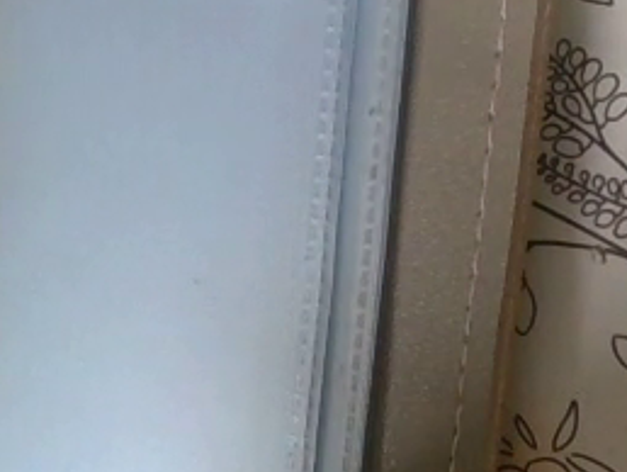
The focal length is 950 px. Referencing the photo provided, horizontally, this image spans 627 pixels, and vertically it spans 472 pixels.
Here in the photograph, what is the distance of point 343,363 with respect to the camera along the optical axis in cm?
9.3

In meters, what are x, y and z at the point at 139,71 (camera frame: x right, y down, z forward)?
(-0.019, -0.018, 0.106)

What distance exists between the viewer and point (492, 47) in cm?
8.5

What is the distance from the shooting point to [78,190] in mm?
111

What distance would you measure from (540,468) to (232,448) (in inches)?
1.25

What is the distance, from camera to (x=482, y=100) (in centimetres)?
8.6

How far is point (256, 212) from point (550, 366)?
0.110 feet

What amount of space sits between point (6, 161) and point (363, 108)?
0.161ft

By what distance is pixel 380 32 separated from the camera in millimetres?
91

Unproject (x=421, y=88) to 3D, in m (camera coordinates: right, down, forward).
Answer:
(0.010, -0.014, 0.089)

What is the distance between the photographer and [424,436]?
0.090 metres

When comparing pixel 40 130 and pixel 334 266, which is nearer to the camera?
pixel 334 266

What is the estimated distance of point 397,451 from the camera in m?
0.091

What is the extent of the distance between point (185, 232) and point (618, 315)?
0.151 feet

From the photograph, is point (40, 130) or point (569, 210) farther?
point (40, 130)

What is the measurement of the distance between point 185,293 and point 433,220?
0.030m

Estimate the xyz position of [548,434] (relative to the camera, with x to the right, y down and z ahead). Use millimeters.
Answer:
(23, 19, 92)

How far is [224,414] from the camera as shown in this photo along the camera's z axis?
10.0cm

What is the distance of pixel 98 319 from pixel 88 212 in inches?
0.48

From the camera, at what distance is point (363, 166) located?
92 mm
